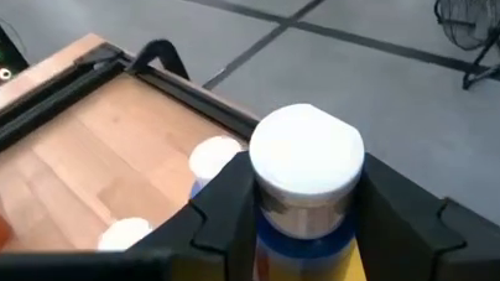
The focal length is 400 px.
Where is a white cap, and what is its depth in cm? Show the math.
Position in the image: (217, 149)
Edges: (194, 174), (230, 138)
Span in the image = √((230 − 194)² + (174 − 138)²) = 51 px
True span ≈ 2.6 cm
Distance from the camera = focal length × true span / span in the image = 400 × 2.6 / 51 = 20.4 cm
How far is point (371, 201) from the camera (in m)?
0.085
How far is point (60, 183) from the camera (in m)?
0.458
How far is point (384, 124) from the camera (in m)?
1.564
